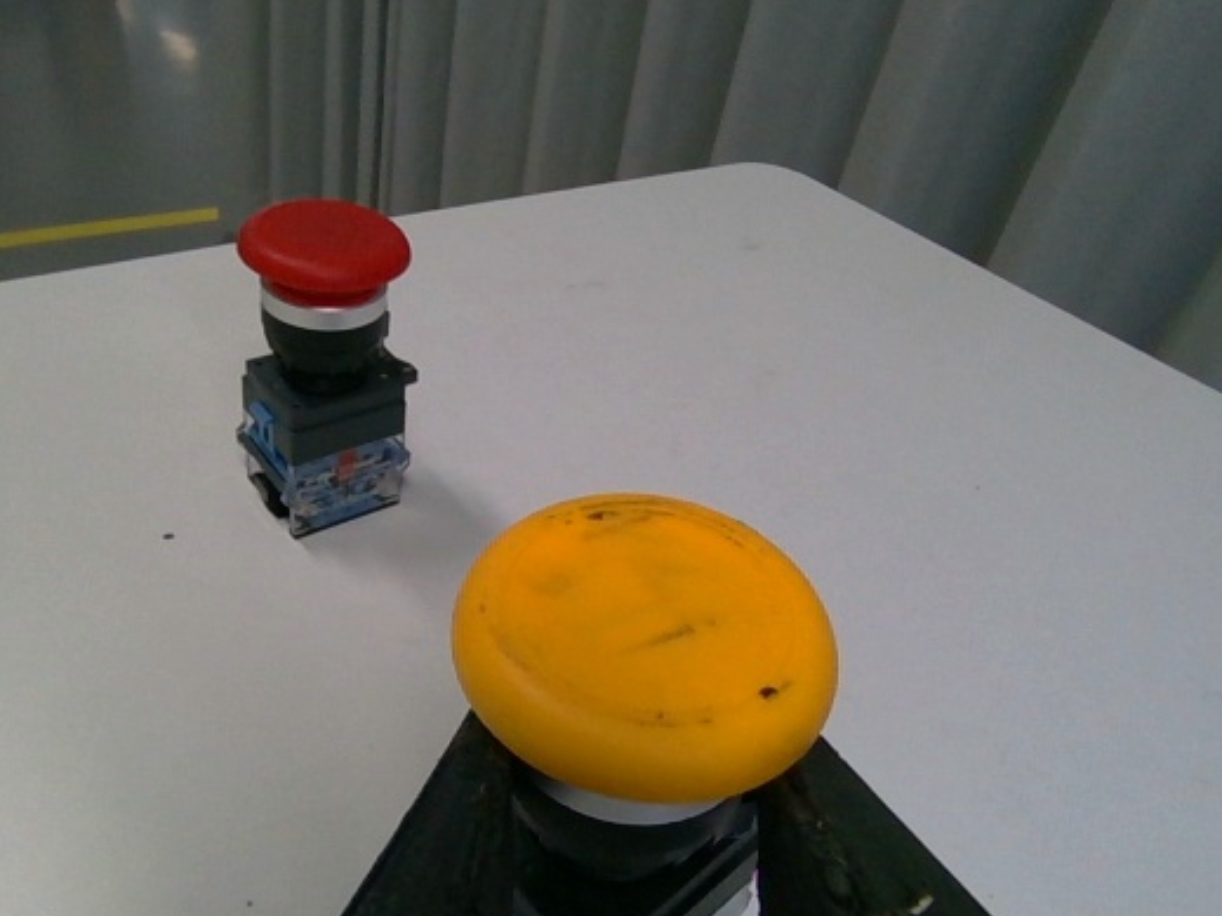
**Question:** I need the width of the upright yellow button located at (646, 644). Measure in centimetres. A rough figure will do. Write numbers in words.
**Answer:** four centimetres

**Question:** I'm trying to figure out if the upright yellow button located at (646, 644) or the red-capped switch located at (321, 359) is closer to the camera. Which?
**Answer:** the upright yellow button

